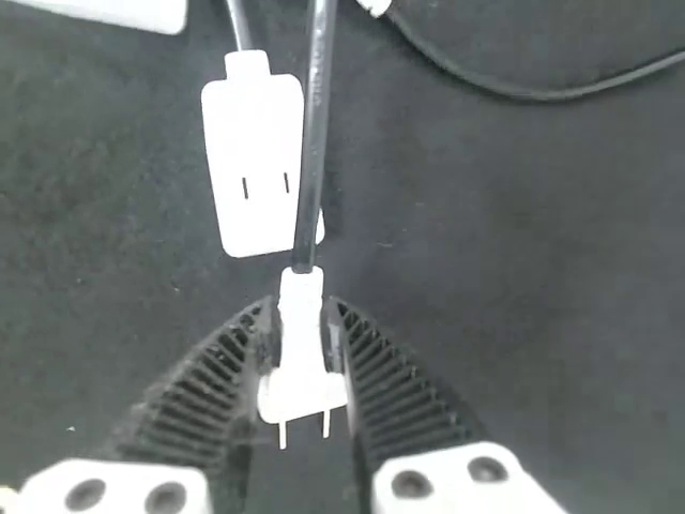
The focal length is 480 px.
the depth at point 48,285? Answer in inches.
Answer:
6.0 in.
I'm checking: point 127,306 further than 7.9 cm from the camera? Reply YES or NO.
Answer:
YES.
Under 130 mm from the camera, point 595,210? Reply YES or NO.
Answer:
NO.
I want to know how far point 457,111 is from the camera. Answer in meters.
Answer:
0.170 m.
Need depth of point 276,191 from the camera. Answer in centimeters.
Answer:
14.2 cm.
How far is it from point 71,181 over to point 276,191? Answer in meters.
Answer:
0.063 m.
